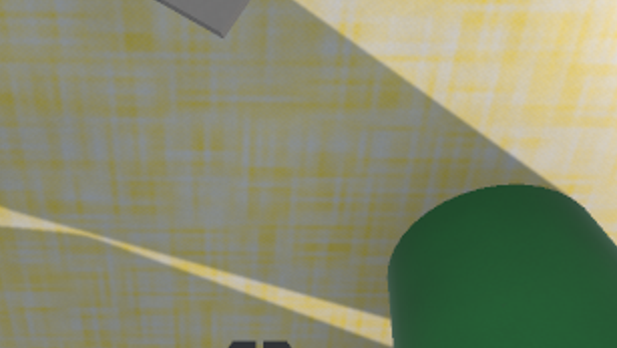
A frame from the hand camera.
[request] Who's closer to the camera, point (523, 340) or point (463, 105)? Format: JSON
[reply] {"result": "point (523, 340)"}
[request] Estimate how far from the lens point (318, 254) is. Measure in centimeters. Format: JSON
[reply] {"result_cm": 18.2}
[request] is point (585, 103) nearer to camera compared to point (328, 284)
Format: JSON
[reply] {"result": true}
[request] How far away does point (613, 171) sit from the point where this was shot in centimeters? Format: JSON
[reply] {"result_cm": 17.4}
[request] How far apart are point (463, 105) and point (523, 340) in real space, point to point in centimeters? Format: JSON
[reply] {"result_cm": 5.1}
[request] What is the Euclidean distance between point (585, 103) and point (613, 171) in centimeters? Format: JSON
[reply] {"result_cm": 2.1}
